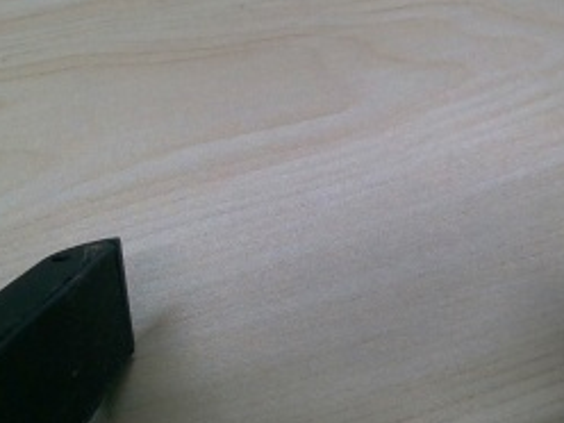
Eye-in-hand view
Is the spot at pixel (285, 380) further away from the camera than the spot at pixel (460, 112)?
no
Say how much deeper the spot at pixel (376, 53) sits than the spot at pixel (446, 387). (in inches) Tell me briefly.
Close to 1.7 in.
what is distance of the spot at pixel (42, 267) to the camera
(in inches) Tell me briefly.
Looks like 3.1 in.
Of the spot at pixel (228, 51) and the spot at pixel (419, 339), is the latter farther from the camera?
no
How much is the distance from the spot at pixel (228, 51) to the spot at pixel (285, 380), in inches? Tell me briefly.
About 3.5 in.
